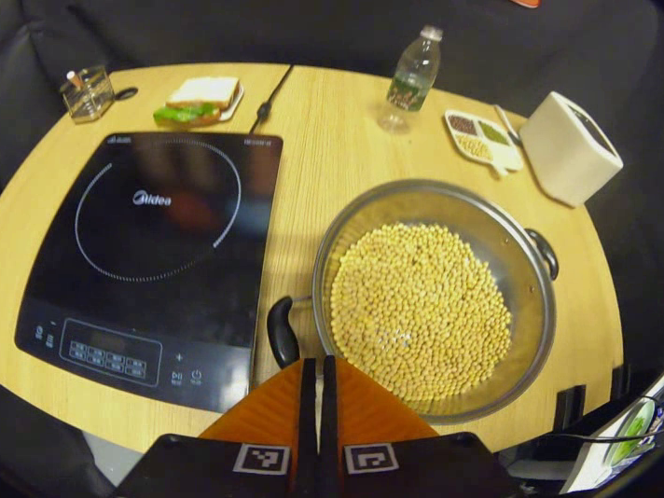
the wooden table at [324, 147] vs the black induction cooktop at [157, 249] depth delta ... 16.4 cm.
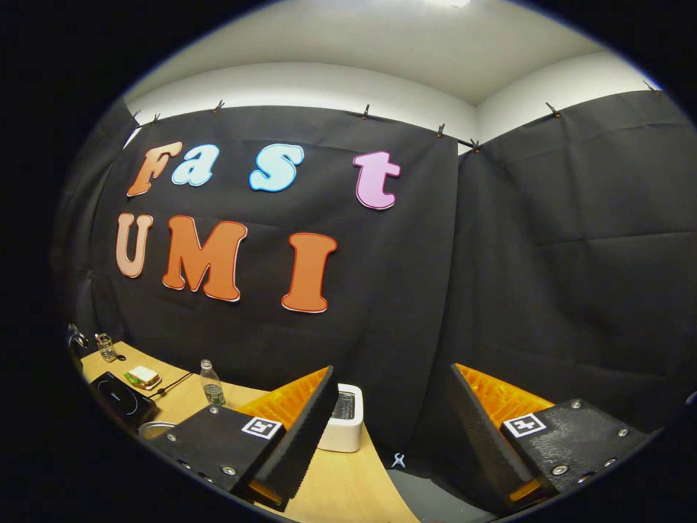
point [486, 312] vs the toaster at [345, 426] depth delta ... 27.3 cm.
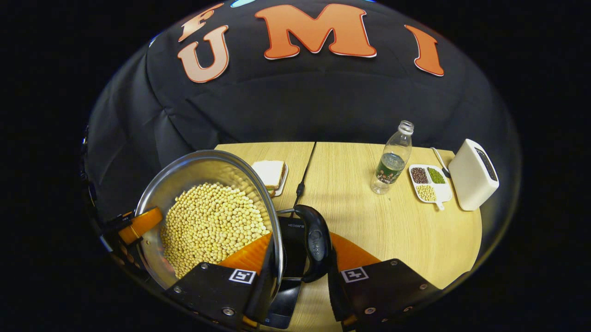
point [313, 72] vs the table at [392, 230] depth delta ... 11.8 cm.
